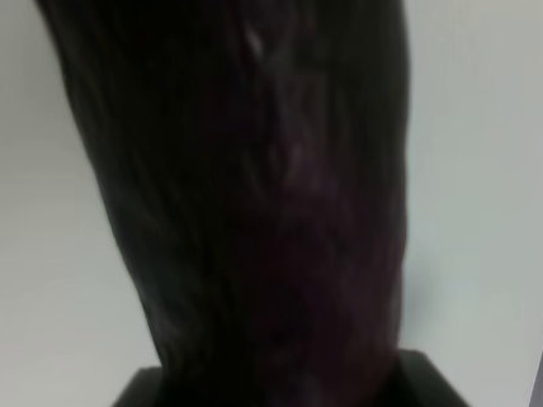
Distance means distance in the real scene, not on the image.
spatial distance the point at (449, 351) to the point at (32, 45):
304 millimetres
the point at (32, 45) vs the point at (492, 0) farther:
The point at (492, 0)
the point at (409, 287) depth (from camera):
444 millimetres
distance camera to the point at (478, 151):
488 millimetres
